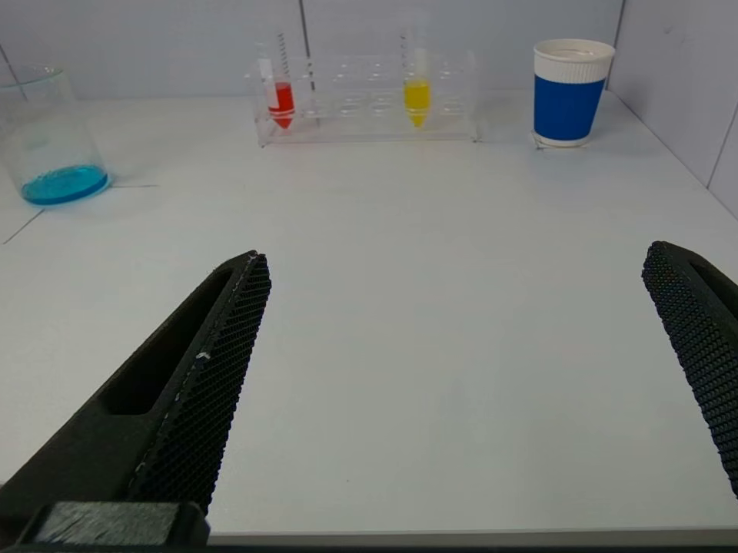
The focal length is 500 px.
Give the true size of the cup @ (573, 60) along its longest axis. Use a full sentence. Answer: Tip to tip, the cup @ (573, 60) measures about 0.109 meters.
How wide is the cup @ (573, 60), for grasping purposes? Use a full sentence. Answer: The estimated width of the cup @ (573, 60) is 0.063 meters.
